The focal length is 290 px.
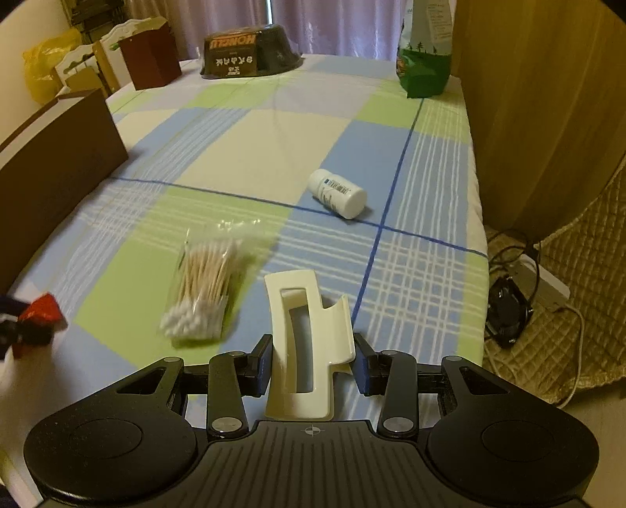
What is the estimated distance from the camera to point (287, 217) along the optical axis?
0.804 ft

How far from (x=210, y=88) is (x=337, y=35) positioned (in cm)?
110.1

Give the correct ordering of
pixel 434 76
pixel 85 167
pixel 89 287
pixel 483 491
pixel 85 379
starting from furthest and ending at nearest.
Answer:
pixel 434 76 > pixel 85 167 > pixel 89 287 > pixel 85 379 > pixel 483 491

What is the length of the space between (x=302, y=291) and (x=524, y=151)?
0.68m

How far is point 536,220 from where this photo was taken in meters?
0.63

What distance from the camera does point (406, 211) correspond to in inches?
9.58

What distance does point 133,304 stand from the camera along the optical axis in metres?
0.20

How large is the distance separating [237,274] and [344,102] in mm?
295

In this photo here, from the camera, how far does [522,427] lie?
45mm

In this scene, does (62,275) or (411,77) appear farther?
(411,77)

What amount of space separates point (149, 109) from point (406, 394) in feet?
1.91

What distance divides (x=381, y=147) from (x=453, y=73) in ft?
1.22

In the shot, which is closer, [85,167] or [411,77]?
[85,167]

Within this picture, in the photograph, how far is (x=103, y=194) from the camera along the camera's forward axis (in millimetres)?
290

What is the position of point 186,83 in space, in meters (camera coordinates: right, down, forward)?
(-0.258, -0.384, 0.471)

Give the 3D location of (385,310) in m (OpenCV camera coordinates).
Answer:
(0.049, 0.028, 0.194)

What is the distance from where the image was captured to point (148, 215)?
0.852ft

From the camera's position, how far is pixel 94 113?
0.811ft

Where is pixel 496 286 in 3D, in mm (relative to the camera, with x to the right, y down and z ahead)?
(375, 34, 512)

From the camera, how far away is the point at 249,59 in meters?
0.42

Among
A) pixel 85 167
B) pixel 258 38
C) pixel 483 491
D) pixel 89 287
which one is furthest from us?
pixel 258 38

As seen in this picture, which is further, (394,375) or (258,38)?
(258,38)

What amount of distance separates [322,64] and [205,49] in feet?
0.76
